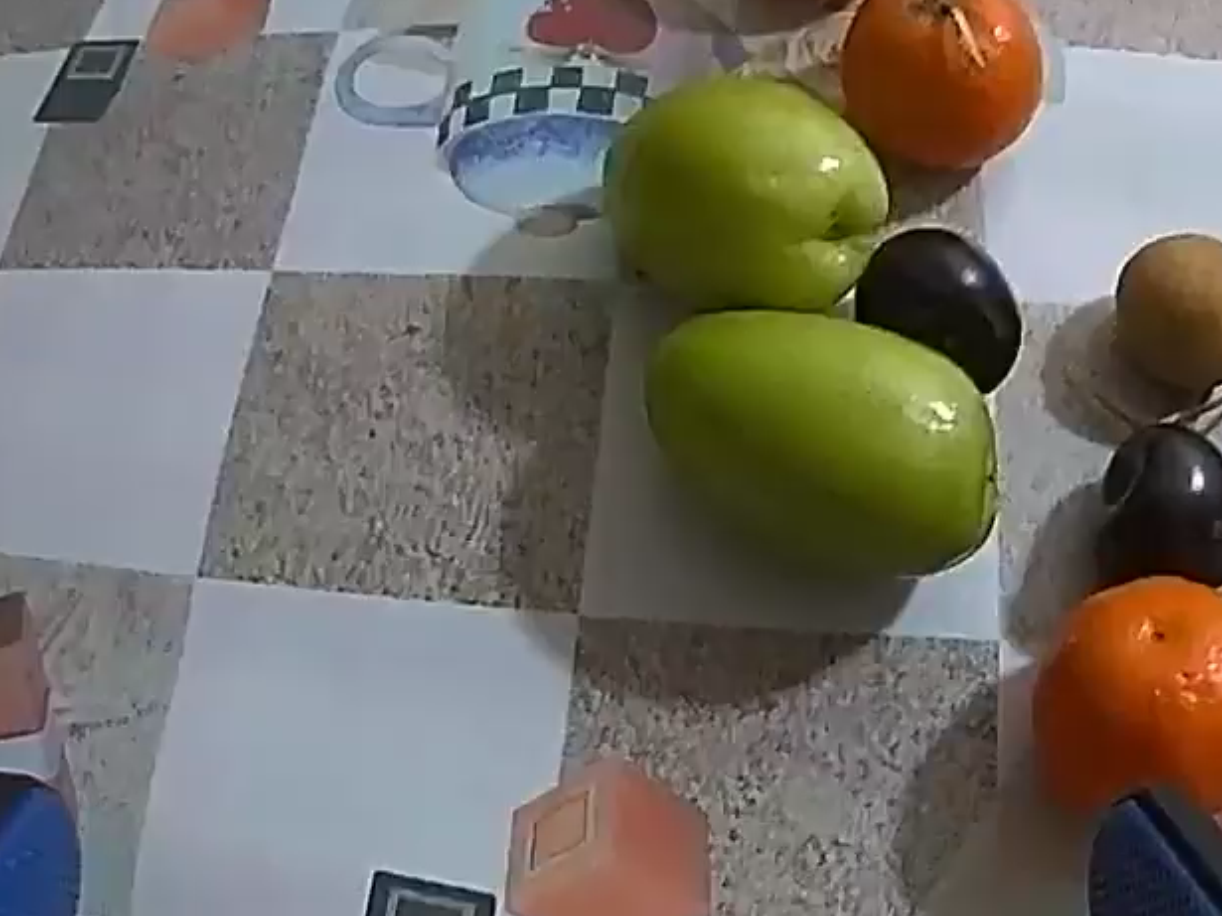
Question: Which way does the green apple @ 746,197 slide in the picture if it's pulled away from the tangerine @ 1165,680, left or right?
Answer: Left.

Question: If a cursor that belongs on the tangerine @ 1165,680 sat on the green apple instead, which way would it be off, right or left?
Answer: Left.

